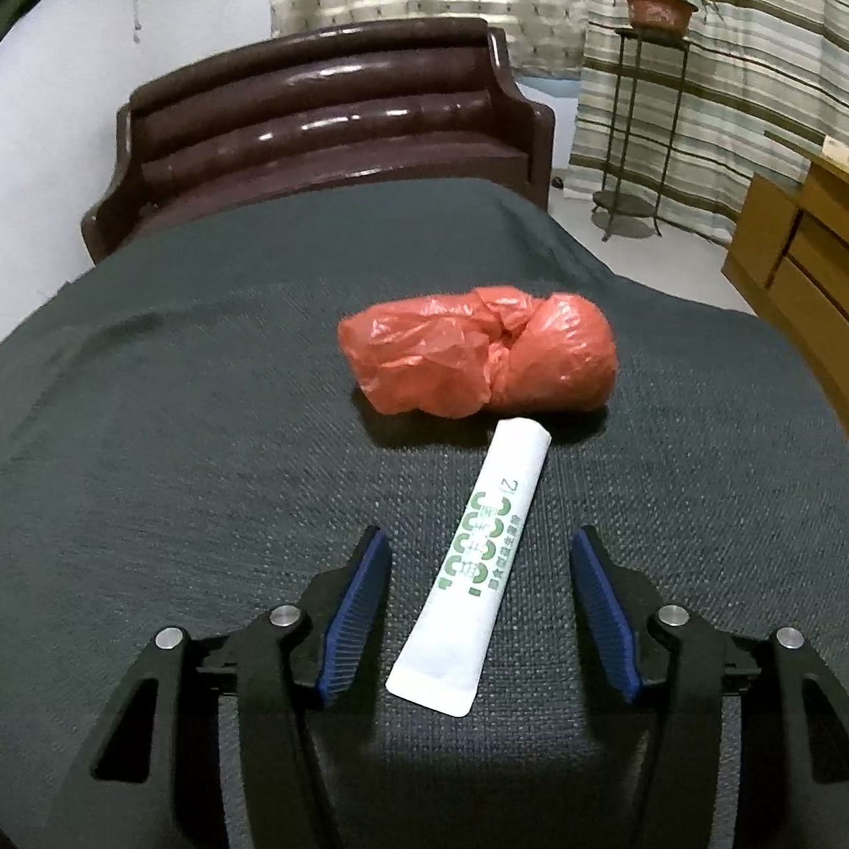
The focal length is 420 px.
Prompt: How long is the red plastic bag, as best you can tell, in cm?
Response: Roughly 9.4 cm.

